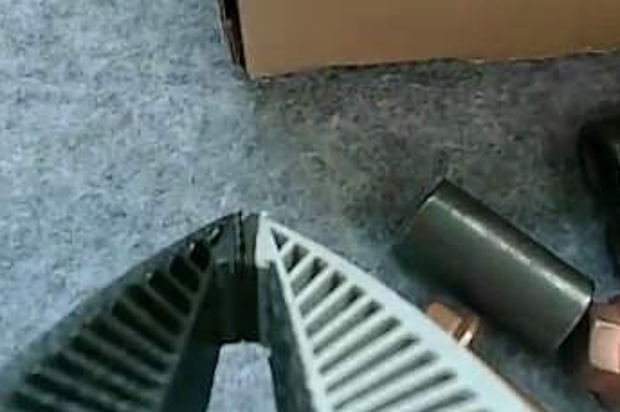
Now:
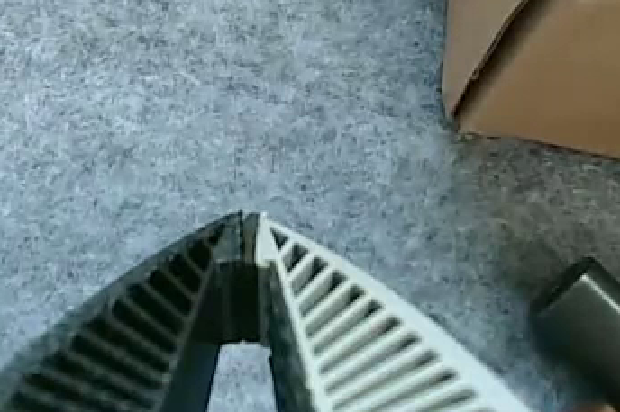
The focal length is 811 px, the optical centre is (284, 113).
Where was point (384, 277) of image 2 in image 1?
hidden
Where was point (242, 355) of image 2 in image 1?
hidden
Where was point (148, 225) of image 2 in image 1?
out of view
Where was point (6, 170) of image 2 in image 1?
out of view
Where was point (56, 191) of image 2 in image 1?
out of view
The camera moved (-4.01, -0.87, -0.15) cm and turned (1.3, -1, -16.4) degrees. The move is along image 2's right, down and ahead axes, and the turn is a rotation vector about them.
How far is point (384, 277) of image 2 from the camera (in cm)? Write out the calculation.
Same point in image 1: hidden, so can't triangulate
Estimated depth: about 16.4 cm
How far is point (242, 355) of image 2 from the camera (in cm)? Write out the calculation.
Same point in image 1: hidden, so can't triangulate
Estimated depth: about 15.7 cm
